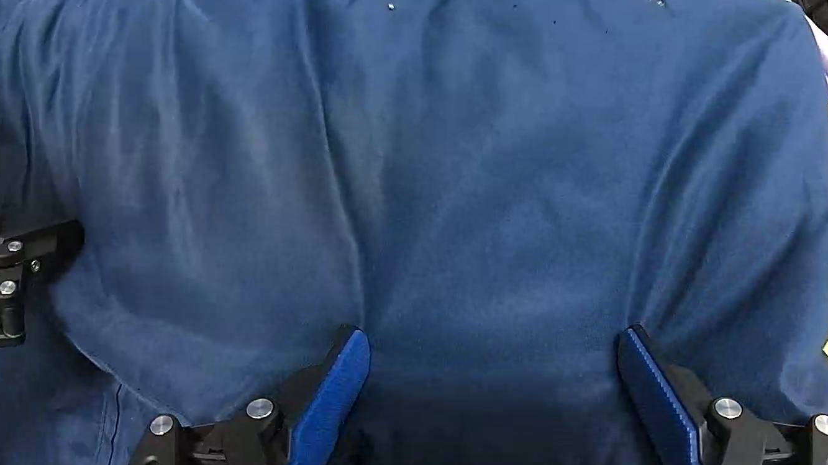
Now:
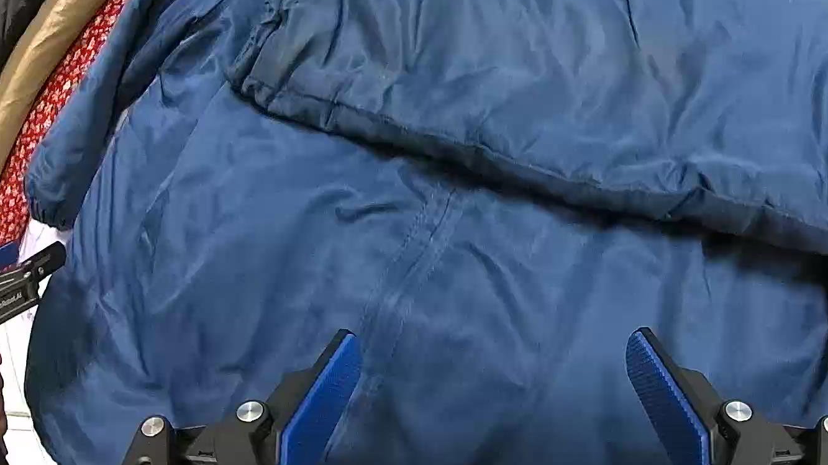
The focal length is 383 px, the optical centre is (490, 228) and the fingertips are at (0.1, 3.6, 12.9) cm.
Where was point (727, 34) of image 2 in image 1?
[501, 78]
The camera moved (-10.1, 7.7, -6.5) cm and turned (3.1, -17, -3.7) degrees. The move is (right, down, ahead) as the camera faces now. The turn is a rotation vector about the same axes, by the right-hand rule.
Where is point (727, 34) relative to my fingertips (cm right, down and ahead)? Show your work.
Same point in image 1: (501, 78)
Lens distortion: too large to triangulate
Depth by eye ≈ 17.5 cm
Right of the camera ≈ 14.3 cm
Down from the camera ≈ -11.7 cm
Offset = (right, down, depth) − fingertips = (14.3, -11.7, 17.5) − (0.1, 3.6, 12.9) = (14.2, -15.3, 4.6) cm
Is that point where the fingertips would close? no
